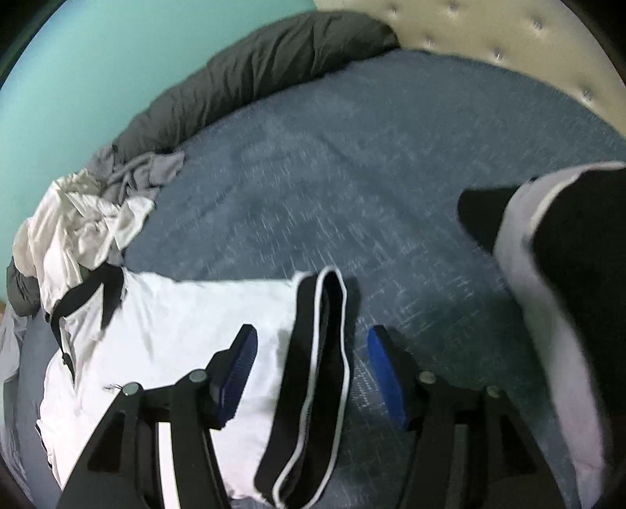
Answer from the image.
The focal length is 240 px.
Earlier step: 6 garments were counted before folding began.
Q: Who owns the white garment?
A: I can't tell who owns it from a photo.
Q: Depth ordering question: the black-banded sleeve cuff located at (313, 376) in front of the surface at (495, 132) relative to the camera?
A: Yes
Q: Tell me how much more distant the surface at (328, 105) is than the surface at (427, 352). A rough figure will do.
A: 20 cm
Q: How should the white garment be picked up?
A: Pinch a fold of the fabric gently and lift slowly so it doesn't snag or drag.
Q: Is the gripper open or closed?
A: The gripper is open, with a gap between its two fingers.
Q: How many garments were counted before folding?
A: 6 garments
